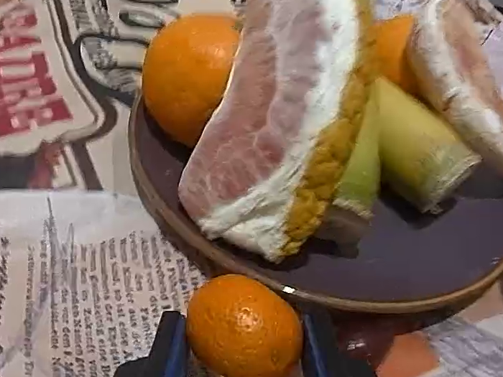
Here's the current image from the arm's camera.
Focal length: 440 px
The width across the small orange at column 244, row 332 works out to 3 cm.
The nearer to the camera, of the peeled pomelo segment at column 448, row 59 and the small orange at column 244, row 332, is the small orange.
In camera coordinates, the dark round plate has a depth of 16 cm.
